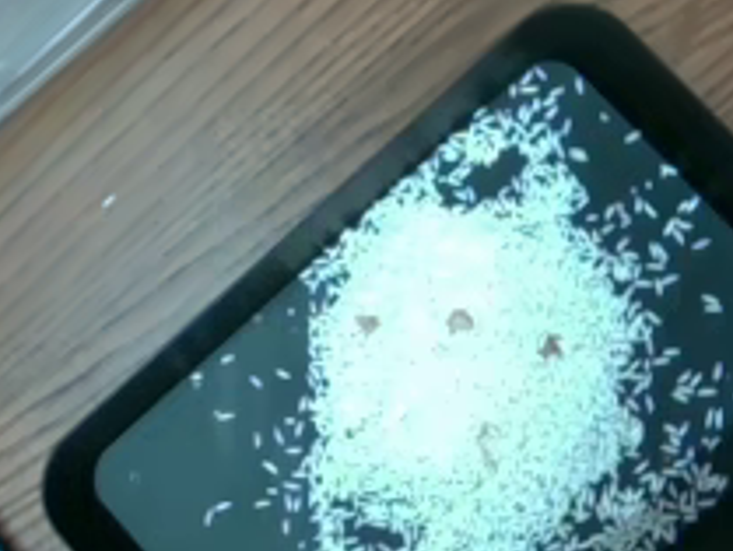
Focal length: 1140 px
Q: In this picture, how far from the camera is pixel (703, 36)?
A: 0.460 metres
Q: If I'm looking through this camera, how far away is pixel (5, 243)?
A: 0.448 metres
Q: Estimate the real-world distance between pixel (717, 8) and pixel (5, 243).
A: 0.294 metres
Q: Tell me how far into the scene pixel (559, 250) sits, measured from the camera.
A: 0.448 metres
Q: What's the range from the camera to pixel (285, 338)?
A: 0.443 metres
